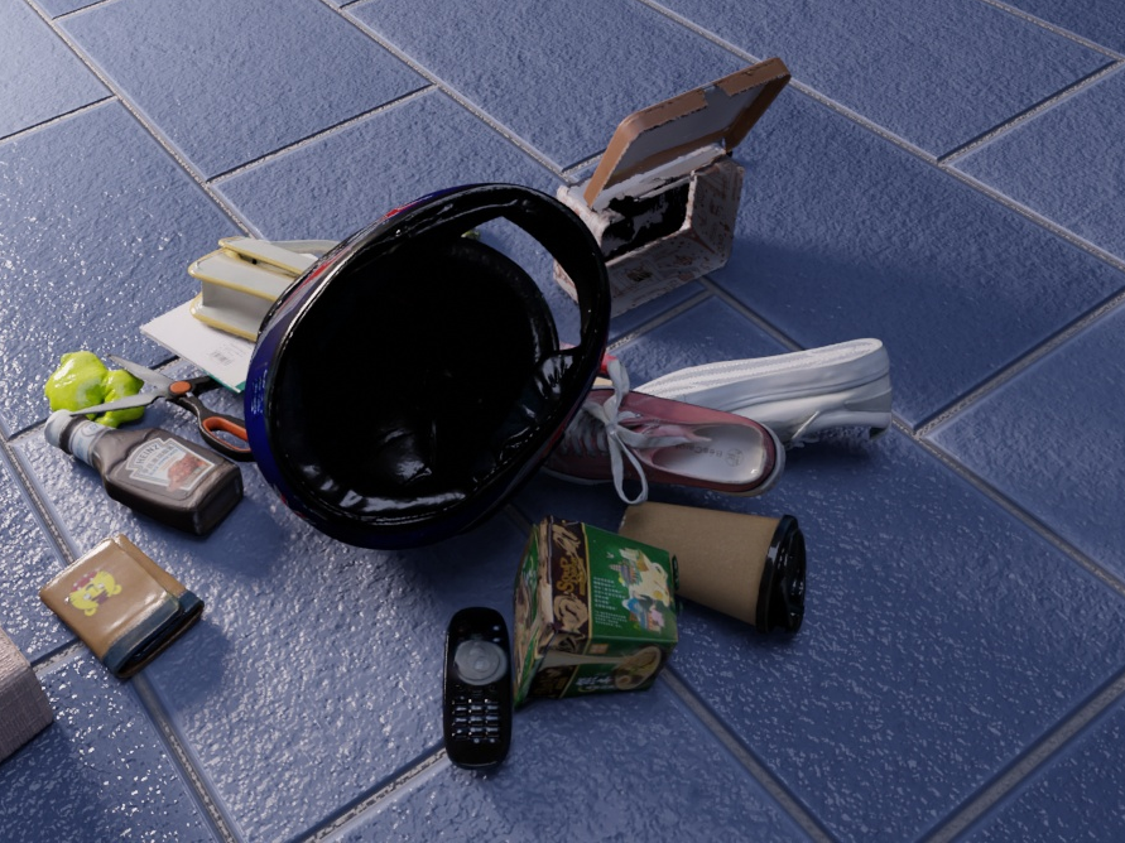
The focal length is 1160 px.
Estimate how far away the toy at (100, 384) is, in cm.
111.0
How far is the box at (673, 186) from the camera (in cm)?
109.2
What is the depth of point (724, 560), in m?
0.858
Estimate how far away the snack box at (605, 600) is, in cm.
86.8
